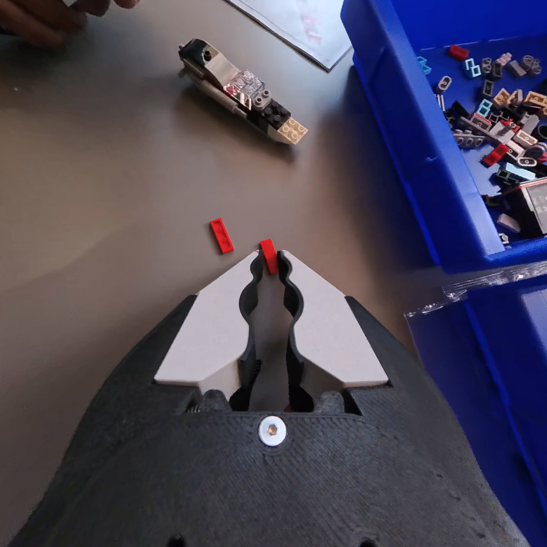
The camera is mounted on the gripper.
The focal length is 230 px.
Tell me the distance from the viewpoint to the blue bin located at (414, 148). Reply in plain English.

The blue bin located at (414, 148) has a depth from the camera of 13.5 centimetres.

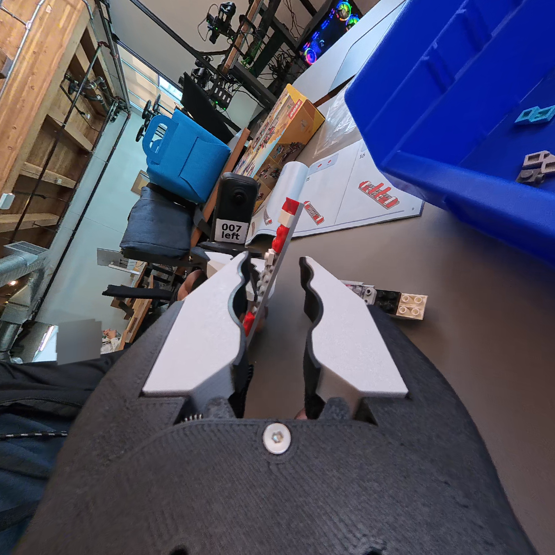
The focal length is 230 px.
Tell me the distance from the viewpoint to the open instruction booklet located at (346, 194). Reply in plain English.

The open instruction booklet located at (346, 194) has a depth from the camera of 27.2 centimetres.

